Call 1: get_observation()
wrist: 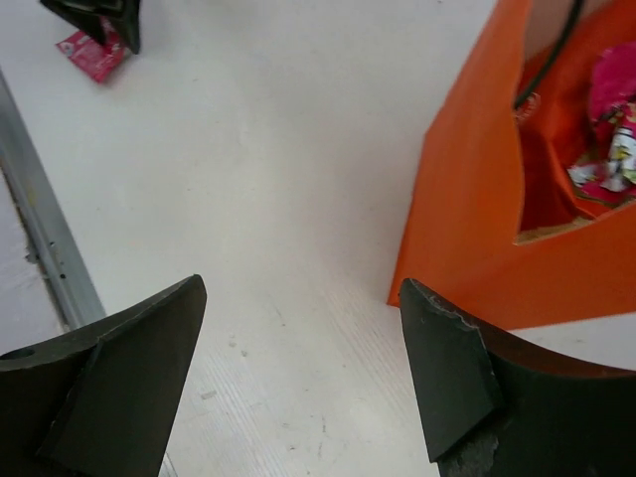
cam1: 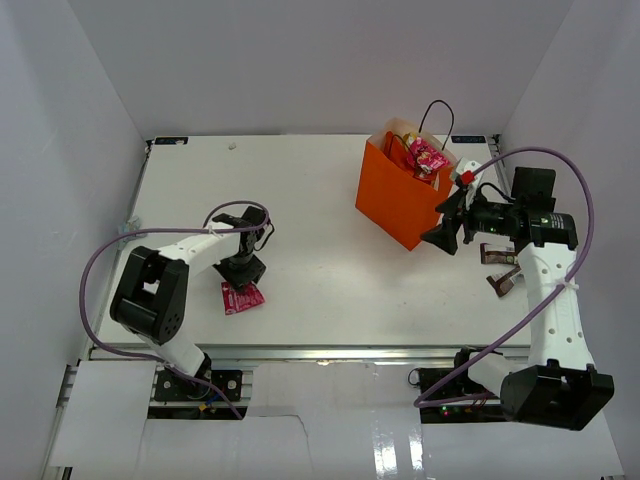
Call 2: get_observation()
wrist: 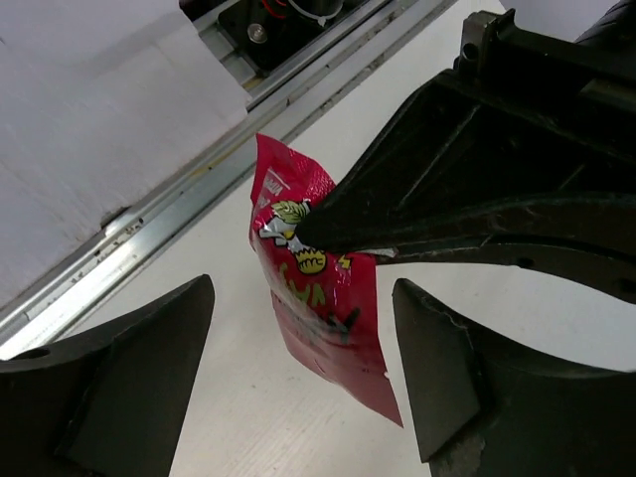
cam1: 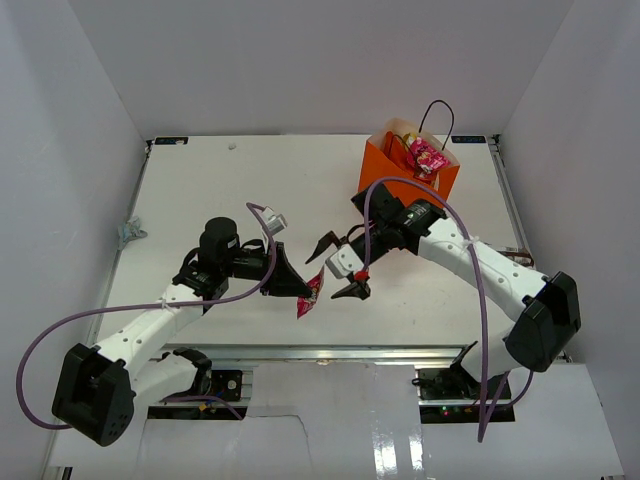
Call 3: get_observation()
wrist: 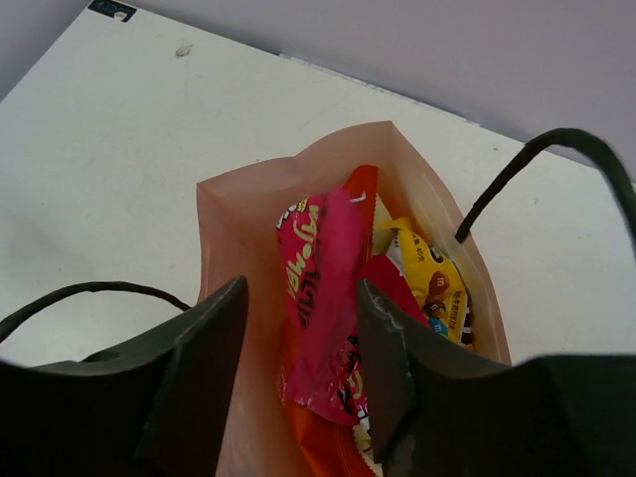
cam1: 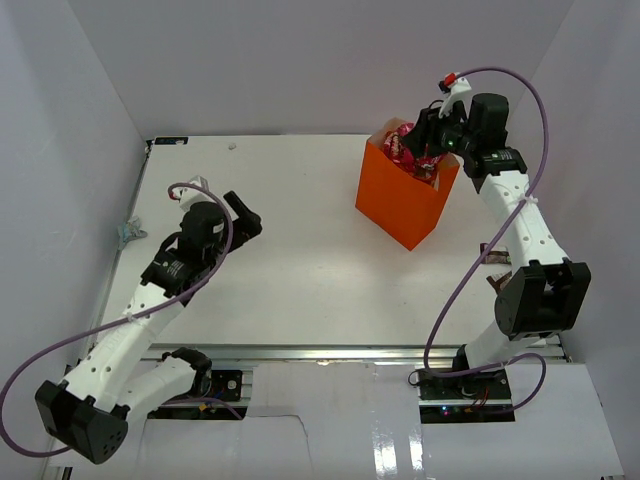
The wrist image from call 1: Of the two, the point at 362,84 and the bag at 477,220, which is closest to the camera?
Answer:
the bag at 477,220
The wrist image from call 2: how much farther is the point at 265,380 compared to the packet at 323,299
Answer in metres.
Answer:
0.210 meters
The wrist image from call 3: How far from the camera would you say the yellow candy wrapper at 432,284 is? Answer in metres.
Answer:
0.185 meters
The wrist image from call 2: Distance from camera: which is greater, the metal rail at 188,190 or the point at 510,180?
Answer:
the metal rail at 188,190
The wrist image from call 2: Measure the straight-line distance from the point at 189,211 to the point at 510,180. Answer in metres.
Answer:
0.271 meters
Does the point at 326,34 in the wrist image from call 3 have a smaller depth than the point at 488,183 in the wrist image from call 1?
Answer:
nope
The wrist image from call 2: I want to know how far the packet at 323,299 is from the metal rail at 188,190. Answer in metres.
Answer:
0.250 meters
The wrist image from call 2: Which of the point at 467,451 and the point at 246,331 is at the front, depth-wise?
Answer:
the point at 467,451
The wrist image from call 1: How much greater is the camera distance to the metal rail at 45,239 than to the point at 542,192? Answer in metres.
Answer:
0.228 meters
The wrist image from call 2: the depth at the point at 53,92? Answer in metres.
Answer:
0.302 meters
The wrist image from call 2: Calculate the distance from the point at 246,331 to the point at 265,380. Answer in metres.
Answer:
0.046 meters
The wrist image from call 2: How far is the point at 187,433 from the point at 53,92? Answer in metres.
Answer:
0.289 meters
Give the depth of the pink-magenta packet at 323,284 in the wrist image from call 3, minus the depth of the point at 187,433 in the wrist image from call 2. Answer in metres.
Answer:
-0.129 meters
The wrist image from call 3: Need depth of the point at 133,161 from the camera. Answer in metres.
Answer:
0.577 meters
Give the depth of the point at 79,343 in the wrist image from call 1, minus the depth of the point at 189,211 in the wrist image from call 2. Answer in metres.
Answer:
-0.253 meters
